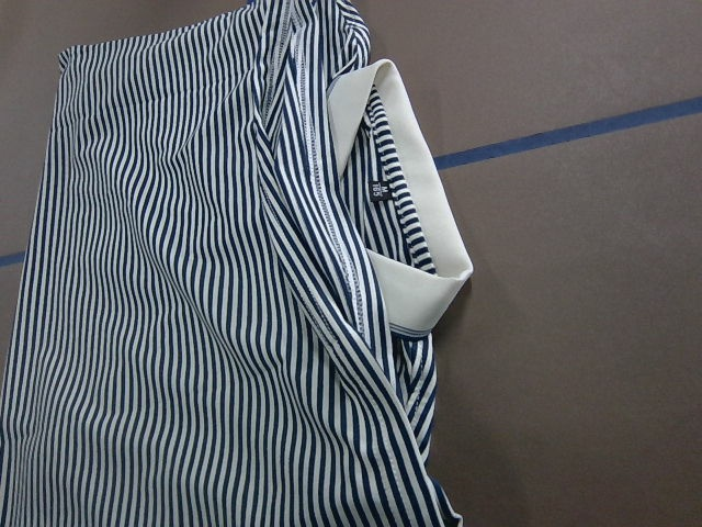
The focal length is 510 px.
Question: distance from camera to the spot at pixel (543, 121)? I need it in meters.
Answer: approximately 0.312 m

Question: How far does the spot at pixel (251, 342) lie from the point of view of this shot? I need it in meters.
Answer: approximately 0.310 m

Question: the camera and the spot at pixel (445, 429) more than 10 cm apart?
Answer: yep

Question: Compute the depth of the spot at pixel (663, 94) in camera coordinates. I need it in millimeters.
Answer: approximately 292 mm

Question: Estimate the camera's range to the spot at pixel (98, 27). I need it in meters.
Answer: approximately 0.525 m

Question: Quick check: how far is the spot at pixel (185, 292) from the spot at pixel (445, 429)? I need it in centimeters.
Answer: approximately 19.3 cm

